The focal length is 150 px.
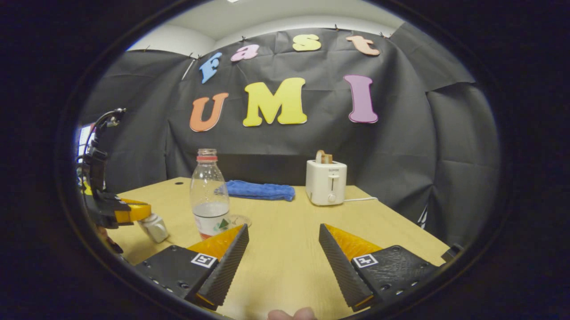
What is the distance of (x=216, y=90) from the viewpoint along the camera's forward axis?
0.818 m

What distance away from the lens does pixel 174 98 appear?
931 mm

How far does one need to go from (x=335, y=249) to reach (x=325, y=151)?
2.018ft

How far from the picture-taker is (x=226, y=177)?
2.603 feet

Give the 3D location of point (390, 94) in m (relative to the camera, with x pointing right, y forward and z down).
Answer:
(0.566, 0.526, -0.430)

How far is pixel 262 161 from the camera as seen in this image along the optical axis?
735 mm

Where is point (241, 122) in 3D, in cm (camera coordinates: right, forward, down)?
(-25.5, 74.8, -26.4)

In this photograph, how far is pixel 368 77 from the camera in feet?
1.810

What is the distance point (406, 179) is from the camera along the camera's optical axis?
0.552 metres

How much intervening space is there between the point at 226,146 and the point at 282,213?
1.822ft

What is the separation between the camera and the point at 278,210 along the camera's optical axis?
45.5 cm

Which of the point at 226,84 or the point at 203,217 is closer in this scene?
the point at 203,217

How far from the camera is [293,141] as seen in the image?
69.1cm

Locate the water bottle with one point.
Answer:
(209, 195)

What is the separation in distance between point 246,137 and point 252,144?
6.3cm

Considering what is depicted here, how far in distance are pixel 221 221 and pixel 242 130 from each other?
0.663 m

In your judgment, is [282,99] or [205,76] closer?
[282,99]

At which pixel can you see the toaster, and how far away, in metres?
[326, 182], 0.465 metres

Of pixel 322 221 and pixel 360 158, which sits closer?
pixel 322 221
